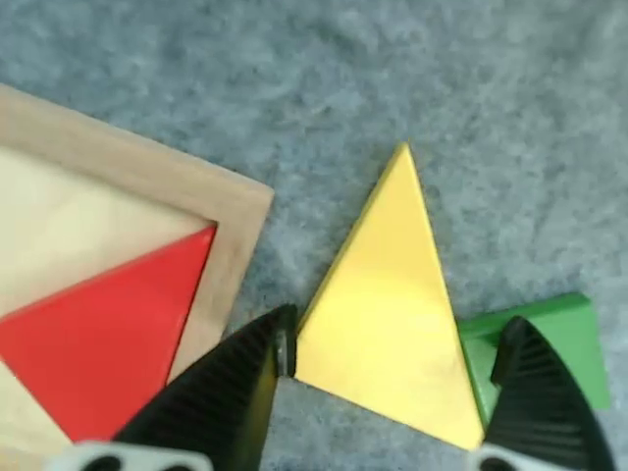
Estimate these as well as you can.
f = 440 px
**From the camera's point of view, is the yellow triangle near (392, 299) or the spot at (219, 388) farther away?
[A] the spot at (219, 388)
[B] the yellow triangle near (392, 299)**
B

**If I'm looking through this camera, how far away is the spot at (161, 173)?
[A] 0.101 m
[B] 0.205 m**
A

**camera to the spot at (601, 121) distance pls
[A] 0.049 m
[B] 0.103 m
[C] 0.023 m**
B

**What's the distance between the spot at (469, 337) and the yellow triangle near (392, 299) in metres?**
0.024 m

